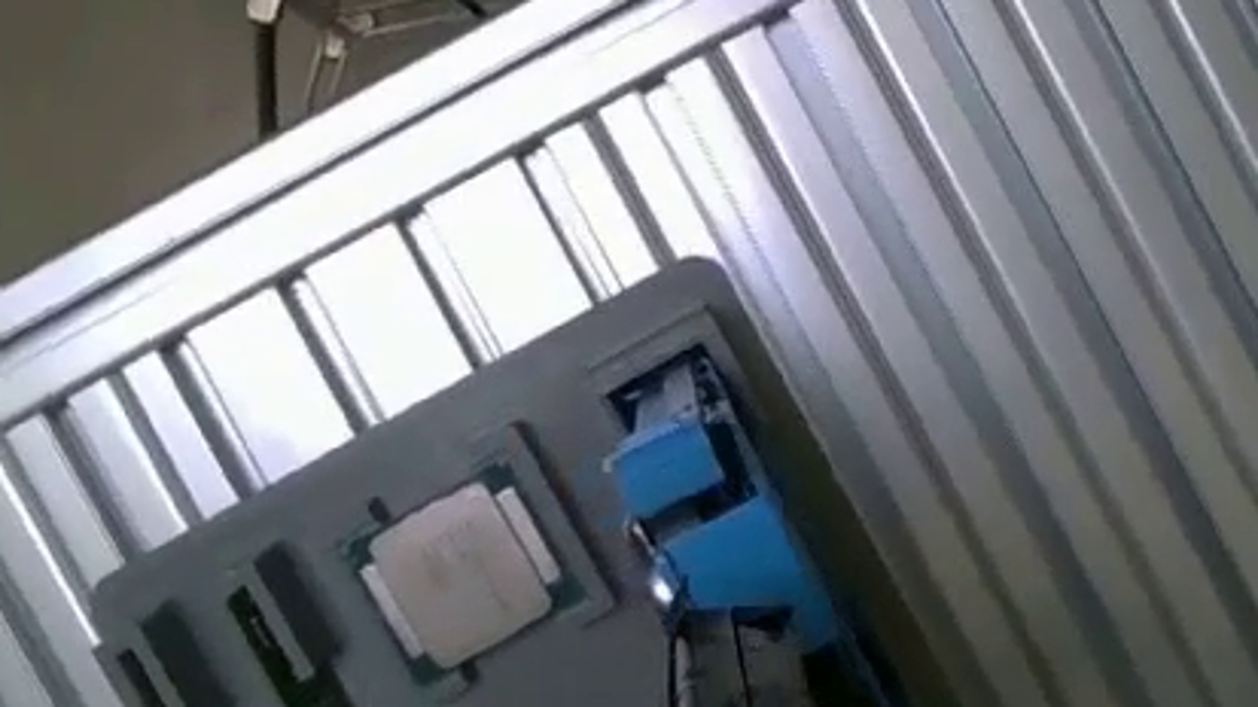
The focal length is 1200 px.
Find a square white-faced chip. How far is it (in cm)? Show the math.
Location: (458, 568)
Endpoints: (396, 608), (538, 537)
Apparent span = √((538 − 396)² + (608 − 537)²) = 159 px
Actual span ≈ 4.4 cm
Depth = focal length × actual span ÷ apparent span = 1200 × 4.4 ÷ 159 = 33.2 cm
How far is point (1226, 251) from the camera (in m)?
0.34
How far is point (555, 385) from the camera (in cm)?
33.8
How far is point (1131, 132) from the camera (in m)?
0.34
